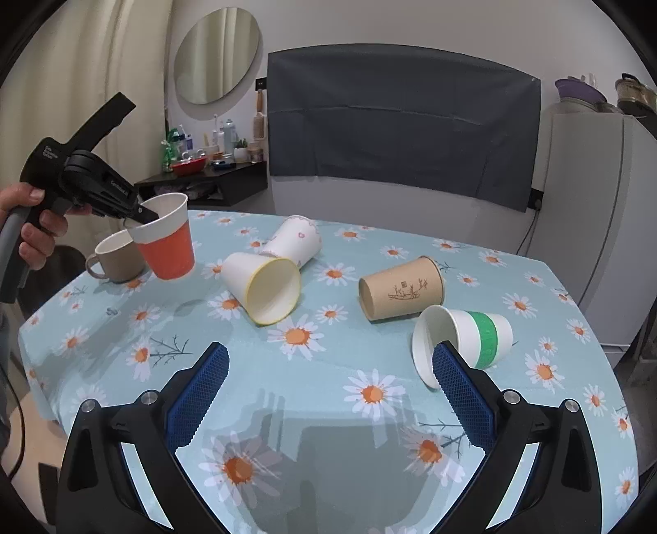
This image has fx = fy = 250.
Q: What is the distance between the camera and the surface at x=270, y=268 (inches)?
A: Estimated at 10.4 inches.
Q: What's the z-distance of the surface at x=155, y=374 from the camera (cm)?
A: 20.4 centimeters.
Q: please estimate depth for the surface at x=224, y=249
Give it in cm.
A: Its depth is about 44.2 centimeters.
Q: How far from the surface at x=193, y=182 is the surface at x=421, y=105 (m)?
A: 0.991 meters
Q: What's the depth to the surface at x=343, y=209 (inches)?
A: About 42.7 inches from the camera.
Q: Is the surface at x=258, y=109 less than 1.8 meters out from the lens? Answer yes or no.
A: Yes
